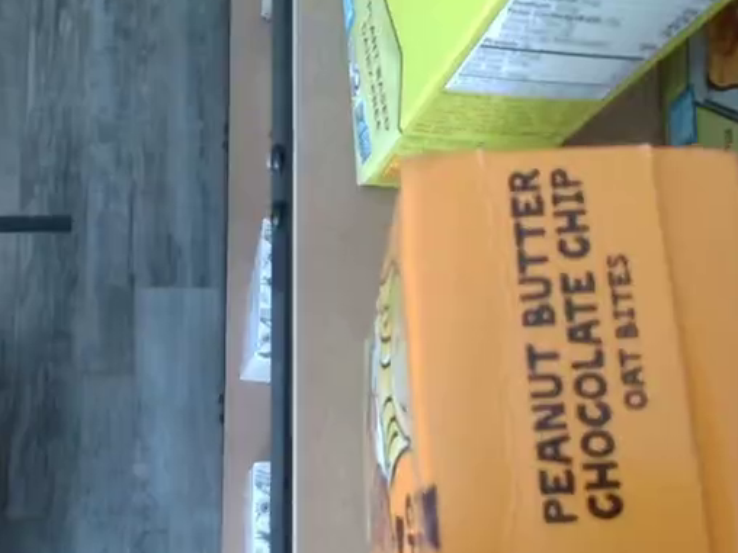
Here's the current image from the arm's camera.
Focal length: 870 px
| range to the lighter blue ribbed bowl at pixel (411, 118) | Not in the image. |
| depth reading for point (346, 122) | 281 millimeters. |
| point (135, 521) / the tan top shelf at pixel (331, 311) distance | 719 millimeters. |
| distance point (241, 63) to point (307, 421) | 779 millimeters. |
